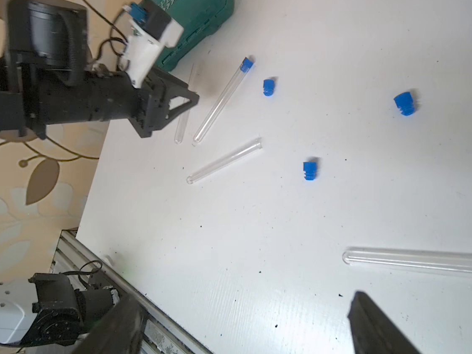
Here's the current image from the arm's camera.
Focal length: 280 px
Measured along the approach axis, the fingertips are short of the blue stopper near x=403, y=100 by 229 mm.
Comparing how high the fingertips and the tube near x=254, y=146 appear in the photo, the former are lower.
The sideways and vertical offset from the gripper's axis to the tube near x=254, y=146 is 23 mm right and 93 mm down.
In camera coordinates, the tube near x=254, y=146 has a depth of 416 mm.
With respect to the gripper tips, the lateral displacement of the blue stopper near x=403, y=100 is 173 mm right.
